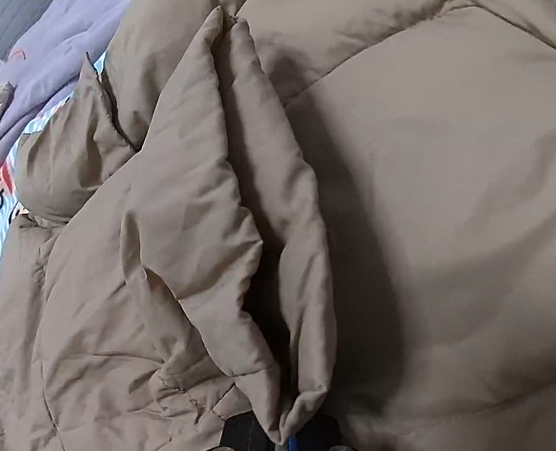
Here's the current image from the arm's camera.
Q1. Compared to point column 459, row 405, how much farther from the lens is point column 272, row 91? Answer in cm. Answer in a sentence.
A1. Relative to point column 459, row 405, point column 272, row 91 is further back by 2.7 centimetres.

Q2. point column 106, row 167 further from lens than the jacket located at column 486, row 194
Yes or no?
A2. Yes

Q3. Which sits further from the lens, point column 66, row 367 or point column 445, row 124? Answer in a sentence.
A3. Of point column 445, row 124 and point column 66, row 367, the camera is farther from point column 66, row 367.

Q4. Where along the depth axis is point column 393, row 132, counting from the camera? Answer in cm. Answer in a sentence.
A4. From the look of it, point column 393, row 132 is 10.4 centimetres from the camera.

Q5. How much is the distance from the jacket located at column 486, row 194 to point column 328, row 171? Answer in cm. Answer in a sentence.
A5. Taking depth into account, the jacket located at column 486, row 194 and point column 328, row 171 are 5.0 centimetres apart.

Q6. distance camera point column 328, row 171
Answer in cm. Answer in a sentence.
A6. Point column 328, row 171 lies at roughly 11.3 centimetres from the camera.

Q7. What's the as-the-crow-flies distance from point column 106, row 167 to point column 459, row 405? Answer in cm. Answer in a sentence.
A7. The vector from point column 106, row 167 to point column 459, row 405 has a length of 19.3 centimetres.

